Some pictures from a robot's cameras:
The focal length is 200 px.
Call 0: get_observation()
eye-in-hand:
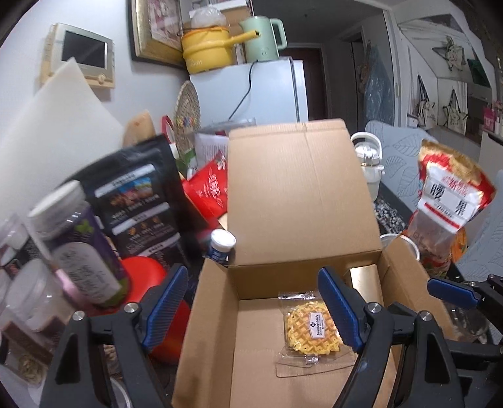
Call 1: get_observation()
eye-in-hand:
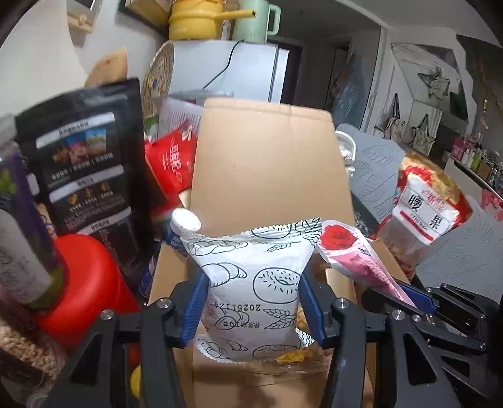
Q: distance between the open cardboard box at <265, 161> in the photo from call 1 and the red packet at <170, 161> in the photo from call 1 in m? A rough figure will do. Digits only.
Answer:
0.17
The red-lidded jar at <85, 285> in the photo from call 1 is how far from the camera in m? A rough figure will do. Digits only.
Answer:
0.09
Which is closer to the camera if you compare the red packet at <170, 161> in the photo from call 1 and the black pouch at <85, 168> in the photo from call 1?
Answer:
black pouch
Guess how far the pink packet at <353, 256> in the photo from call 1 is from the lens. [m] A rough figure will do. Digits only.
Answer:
0.13
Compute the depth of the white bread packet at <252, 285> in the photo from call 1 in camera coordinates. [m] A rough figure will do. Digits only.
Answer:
0.09
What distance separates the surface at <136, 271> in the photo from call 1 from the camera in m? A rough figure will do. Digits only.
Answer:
0.22
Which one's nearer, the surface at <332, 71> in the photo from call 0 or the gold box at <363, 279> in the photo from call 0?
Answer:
gold box at <363, 279> in the photo from call 0
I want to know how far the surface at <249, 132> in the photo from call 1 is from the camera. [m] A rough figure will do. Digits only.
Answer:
0.28
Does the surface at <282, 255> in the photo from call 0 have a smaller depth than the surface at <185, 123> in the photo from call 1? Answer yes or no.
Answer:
yes
